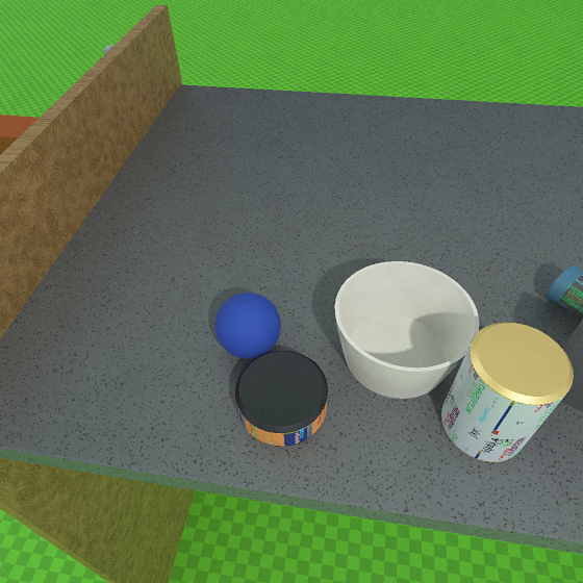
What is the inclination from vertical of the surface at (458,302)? 9 degrees
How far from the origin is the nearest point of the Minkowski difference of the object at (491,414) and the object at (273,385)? 10.6 cm
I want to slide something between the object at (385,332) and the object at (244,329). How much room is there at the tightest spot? 5.7 cm
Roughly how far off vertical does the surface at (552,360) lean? 90 degrees
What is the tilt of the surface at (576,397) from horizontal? 90 degrees
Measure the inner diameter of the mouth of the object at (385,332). 12.5 cm
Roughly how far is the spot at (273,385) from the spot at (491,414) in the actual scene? 18.3 cm
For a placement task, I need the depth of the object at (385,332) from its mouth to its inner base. 6.7 cm
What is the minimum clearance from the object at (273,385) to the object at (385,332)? 2.8 cm
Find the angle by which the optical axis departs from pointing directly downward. 42 degrees
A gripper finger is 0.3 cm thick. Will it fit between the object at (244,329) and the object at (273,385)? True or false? true
